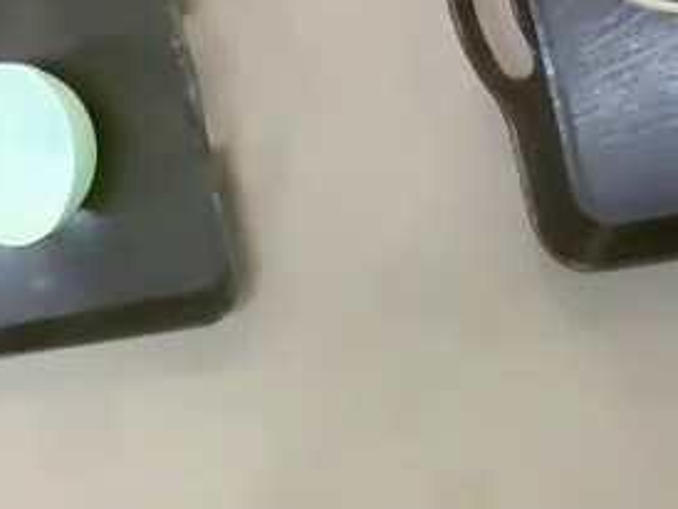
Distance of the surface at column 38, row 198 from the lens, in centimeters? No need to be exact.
54
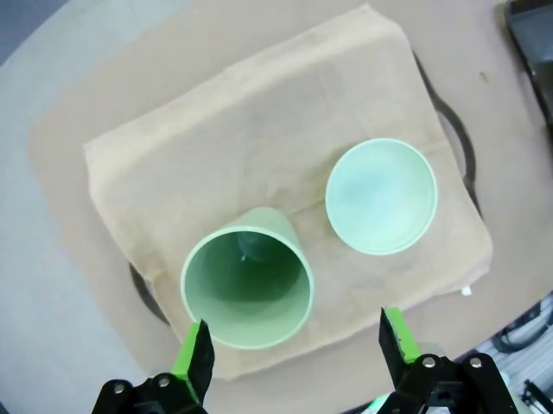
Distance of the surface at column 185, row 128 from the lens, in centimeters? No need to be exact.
33
